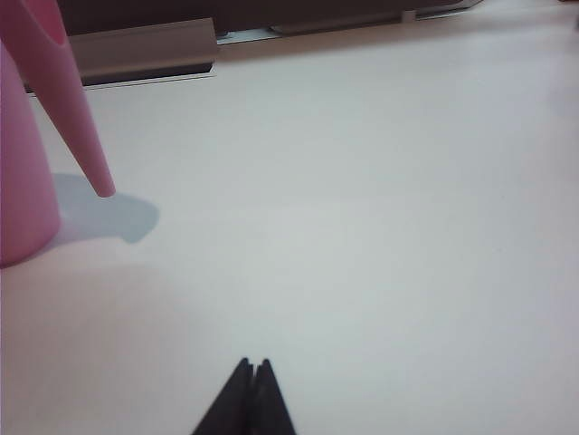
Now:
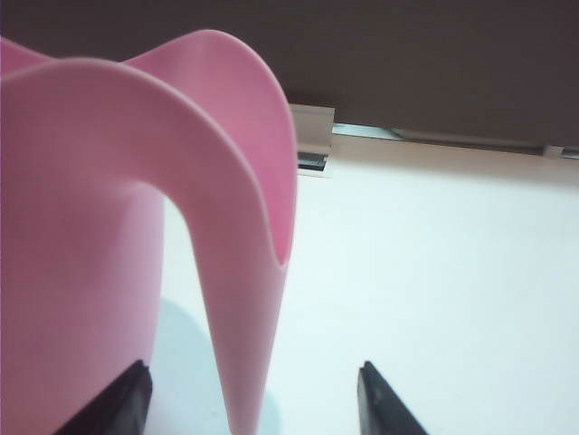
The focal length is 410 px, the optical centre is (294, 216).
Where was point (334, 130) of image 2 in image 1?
[221, 40]
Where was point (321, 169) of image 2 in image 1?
[206, 71]
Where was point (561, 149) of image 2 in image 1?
[414, 12]
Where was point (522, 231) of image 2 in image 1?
[364, 79]
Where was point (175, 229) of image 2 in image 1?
hidden
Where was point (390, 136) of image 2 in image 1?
[272, 35]
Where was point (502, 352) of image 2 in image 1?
[321, 153]
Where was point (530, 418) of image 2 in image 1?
[329, 182]
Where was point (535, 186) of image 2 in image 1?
[387, 46]
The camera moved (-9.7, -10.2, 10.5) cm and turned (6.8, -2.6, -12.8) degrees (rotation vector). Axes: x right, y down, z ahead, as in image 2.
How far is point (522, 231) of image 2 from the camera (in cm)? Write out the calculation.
Match in image 1: (364, 79)
Lens distortion: small
Without the rotation = (364, 79) rotated by (-6.8, 2.6, 12.8) degrees = (404, 150)
Shift in x = 404 - 522 = -118 px
Pixels from centre = 404 - 294 = 110 px
Depth = (focal length * move right - pixels from centre * move ahead) / shift = (410 * (-9.7) - 110 * 10.5) / (-118) = (-3977 - 1155) / (-118) = -5132 / (-118) = 43.5 cm
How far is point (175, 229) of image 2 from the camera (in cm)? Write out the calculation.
Match in image 1: hidden, so can't triangulate
Depth: about 41.7 cm
